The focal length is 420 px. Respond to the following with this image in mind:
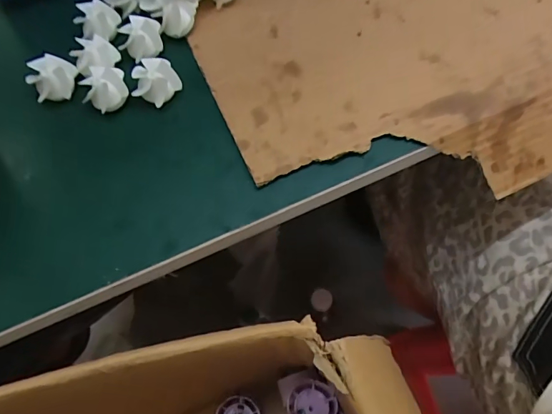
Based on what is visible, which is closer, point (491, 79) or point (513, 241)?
point (491, 79)

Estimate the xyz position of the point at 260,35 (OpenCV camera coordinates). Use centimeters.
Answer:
(-1.2, -13.2, 31.9)

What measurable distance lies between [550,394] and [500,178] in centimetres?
18.9

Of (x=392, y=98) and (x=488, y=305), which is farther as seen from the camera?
(x=488, y=305)

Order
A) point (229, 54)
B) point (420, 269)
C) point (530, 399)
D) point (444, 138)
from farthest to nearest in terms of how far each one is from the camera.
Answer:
point (420, 269) → point (530, 399) → point (229, 54) → point (444, 138)

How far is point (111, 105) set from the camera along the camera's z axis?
0.294 m

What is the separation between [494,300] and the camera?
0.390m

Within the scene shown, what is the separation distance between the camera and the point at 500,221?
391mm

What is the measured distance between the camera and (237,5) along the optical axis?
330 millimetres

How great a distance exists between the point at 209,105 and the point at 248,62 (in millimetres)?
44

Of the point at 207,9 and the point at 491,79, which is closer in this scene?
the point at 491,79

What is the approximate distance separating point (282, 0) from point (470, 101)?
0.534 feet

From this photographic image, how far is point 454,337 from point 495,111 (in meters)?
0.254

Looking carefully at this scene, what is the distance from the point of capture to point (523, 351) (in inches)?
14.38

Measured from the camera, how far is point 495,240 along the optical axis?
15.39 inches

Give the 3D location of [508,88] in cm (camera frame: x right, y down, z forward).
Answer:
(16.2, -8.3, 28.9)

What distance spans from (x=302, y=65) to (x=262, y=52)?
33 millimetres

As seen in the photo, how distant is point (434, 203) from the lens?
436 mm

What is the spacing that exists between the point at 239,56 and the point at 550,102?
8.88 inches

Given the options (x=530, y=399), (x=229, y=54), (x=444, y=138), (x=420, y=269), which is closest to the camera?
(x=444, y=138)

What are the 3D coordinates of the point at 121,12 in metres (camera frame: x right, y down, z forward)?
(-0.124, -0.155, 0.334)

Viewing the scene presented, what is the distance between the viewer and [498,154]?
0.960 ft

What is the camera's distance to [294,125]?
0.288m
